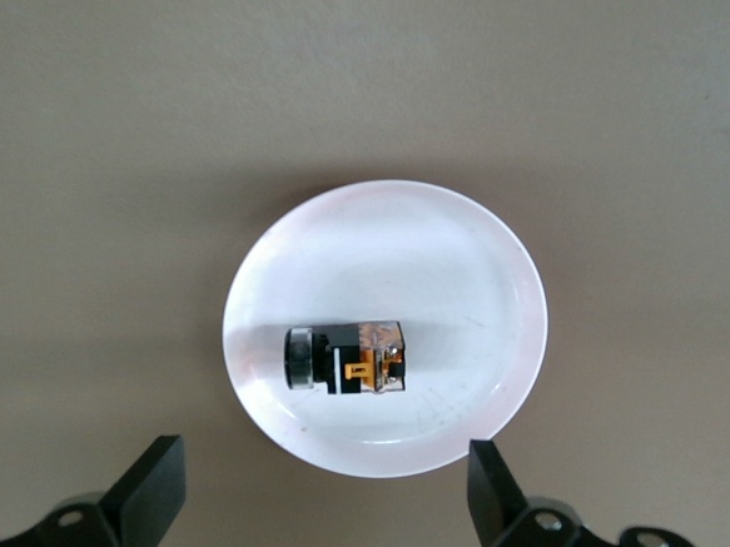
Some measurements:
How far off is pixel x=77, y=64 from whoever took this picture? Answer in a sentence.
Relative to the camera, pixel x=77, y=64 sits at a depth of 24.3cm.
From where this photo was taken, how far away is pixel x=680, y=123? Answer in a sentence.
Along the camera's viewing axis, pixel x=680, y=123 is 26.9cm out.
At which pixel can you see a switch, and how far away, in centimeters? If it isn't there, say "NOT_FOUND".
x=348, y=359, 26.0cm
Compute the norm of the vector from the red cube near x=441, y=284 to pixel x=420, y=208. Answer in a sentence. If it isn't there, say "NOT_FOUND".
NOT_FOUND
